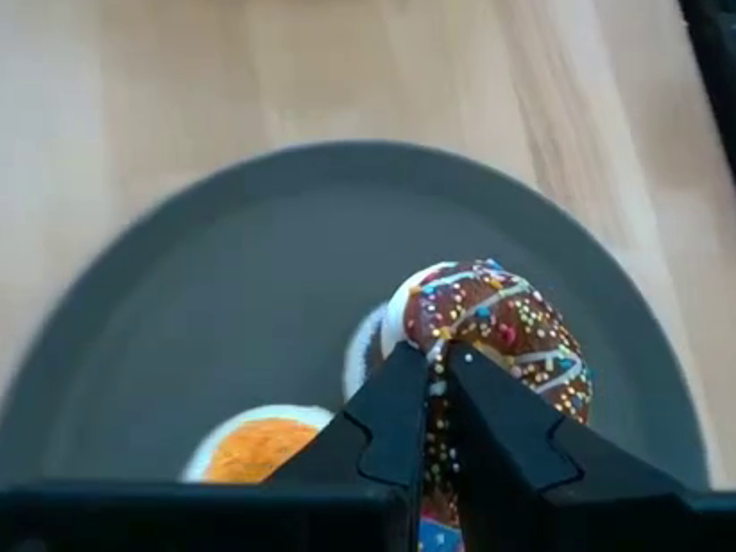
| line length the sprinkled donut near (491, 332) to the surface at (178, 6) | 6.4in |
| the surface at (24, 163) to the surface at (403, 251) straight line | 4.7in |
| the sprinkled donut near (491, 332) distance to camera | 4.4in |
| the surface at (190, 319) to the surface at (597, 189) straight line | 6.6in |
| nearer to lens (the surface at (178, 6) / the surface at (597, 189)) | the surface at (178, 6) |
